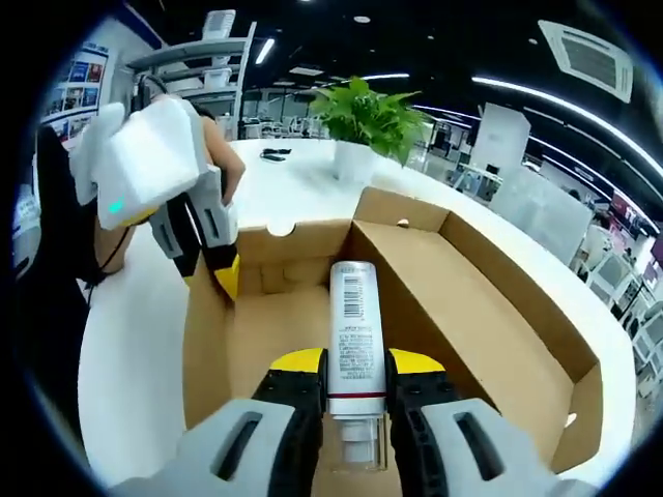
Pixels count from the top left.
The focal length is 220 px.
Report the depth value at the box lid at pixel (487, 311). about 16.7 centimeters
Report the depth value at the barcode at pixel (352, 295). about 12.0 centimeters
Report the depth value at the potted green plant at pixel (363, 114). about 52.4 centimeters
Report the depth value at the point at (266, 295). about 24.4 centimeters
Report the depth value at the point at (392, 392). about 7.7 centimeters
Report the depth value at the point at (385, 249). about 20.2 centimeters
